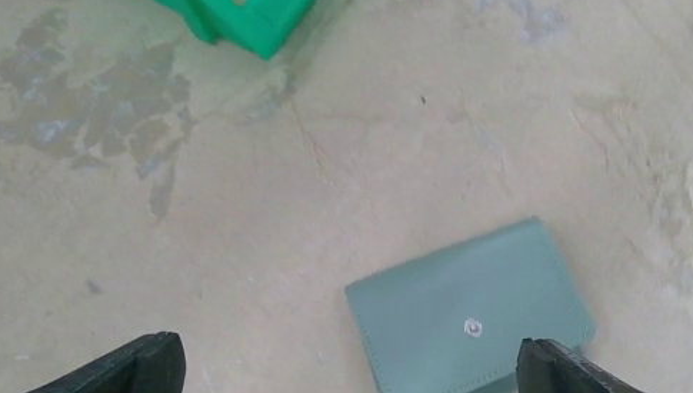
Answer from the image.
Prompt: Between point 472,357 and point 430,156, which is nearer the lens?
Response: Point 472,357 is nearer.

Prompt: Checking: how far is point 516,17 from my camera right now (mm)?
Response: Around 376 millimeters.

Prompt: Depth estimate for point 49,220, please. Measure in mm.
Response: Around 373 millimeters.

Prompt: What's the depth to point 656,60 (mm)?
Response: 353 millimeters from the camera.

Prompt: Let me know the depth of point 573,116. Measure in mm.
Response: Point 573,116 sits about 348 millimeters away.

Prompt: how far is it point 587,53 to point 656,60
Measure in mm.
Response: Approximately 39 millimeters.

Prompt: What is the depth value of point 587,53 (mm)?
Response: The depth is 361 millimeters.

